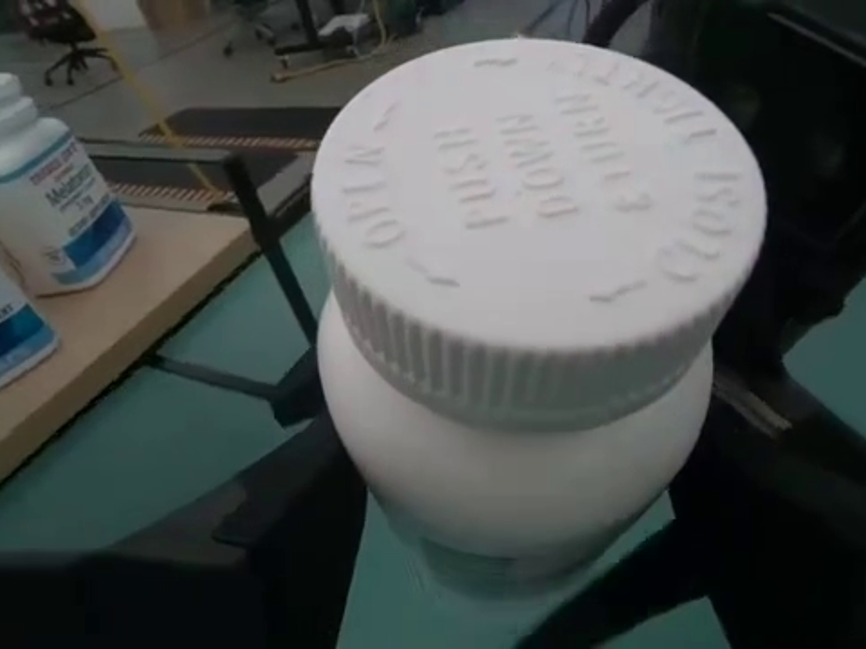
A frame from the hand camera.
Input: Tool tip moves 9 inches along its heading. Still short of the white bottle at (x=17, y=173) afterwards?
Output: No
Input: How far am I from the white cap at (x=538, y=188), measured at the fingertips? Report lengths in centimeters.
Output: 5.9 centimeters
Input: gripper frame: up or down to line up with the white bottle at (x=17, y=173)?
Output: Up
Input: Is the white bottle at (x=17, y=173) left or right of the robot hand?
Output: Left
